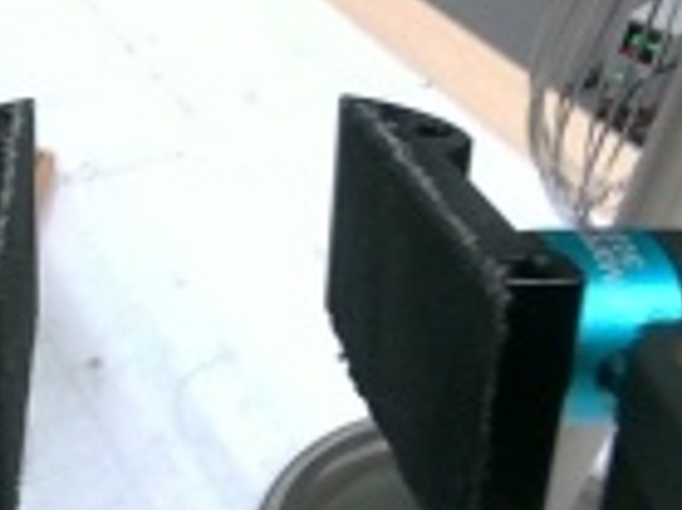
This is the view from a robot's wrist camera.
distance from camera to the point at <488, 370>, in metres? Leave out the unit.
0.085

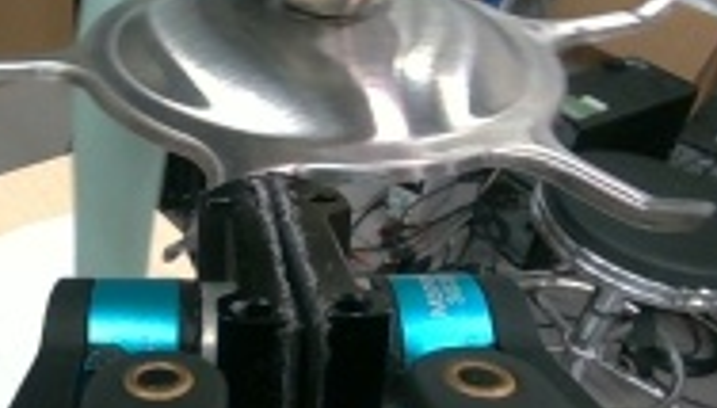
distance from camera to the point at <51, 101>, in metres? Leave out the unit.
2.120

